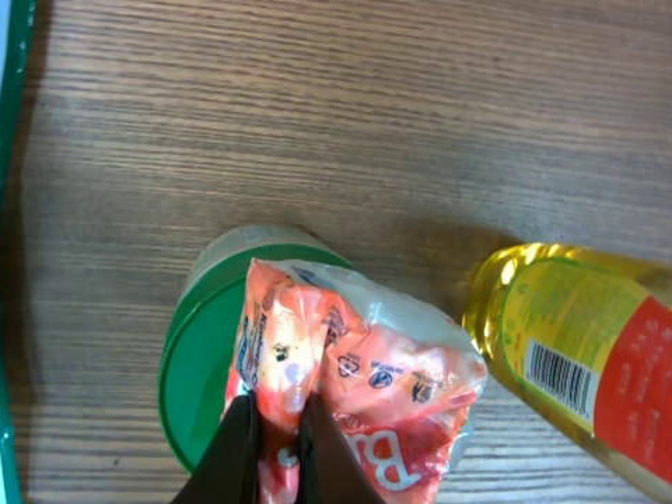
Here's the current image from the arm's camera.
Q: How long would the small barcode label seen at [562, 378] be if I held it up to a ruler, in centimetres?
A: 2.7 cm
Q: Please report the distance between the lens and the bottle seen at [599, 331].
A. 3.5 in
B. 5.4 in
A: B
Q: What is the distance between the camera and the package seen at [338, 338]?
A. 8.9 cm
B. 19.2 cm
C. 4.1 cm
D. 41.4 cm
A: A
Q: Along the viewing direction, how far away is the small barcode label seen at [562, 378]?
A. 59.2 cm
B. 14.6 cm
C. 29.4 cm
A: B
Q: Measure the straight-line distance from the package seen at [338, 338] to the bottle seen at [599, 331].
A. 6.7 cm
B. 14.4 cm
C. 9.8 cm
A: C
